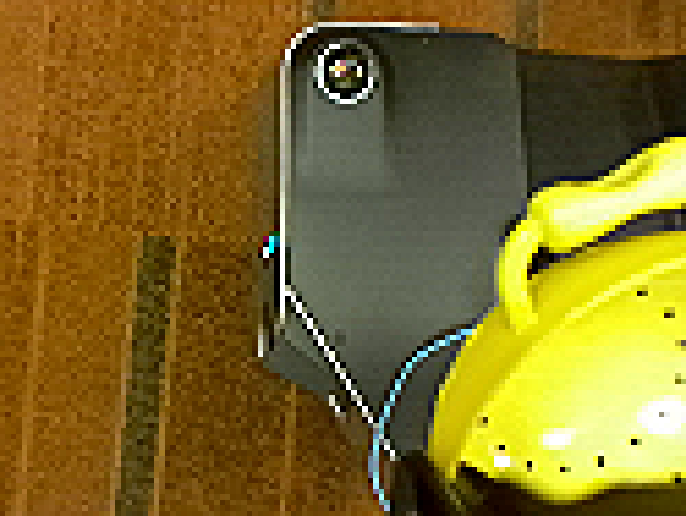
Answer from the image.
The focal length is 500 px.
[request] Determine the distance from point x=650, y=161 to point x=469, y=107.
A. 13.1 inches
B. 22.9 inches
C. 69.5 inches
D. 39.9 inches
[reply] A.
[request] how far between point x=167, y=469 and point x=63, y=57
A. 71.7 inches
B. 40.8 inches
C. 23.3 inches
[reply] C.
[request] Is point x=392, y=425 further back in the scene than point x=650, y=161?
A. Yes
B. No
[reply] A.
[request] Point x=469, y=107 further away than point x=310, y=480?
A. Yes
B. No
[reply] B.
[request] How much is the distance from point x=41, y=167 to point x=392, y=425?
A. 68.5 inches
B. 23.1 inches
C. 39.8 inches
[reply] B.
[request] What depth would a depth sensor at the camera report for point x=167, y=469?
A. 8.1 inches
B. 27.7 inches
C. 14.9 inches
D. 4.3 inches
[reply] B.
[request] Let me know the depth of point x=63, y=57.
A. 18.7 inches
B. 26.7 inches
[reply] B.
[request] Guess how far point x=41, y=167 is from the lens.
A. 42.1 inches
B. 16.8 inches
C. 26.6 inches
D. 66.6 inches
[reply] C.
